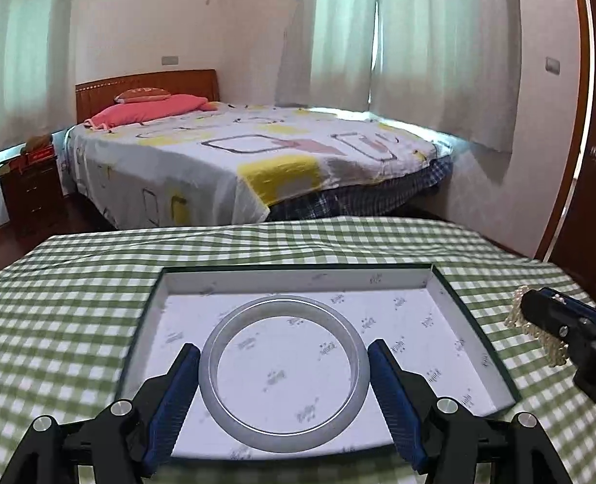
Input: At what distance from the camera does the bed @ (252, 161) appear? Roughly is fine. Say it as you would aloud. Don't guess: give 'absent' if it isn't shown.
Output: twenty-four inches
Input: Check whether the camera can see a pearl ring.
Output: nope
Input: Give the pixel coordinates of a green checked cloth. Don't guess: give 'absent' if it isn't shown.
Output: (39, 316)
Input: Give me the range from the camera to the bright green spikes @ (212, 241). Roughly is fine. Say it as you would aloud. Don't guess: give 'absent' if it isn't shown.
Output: absent
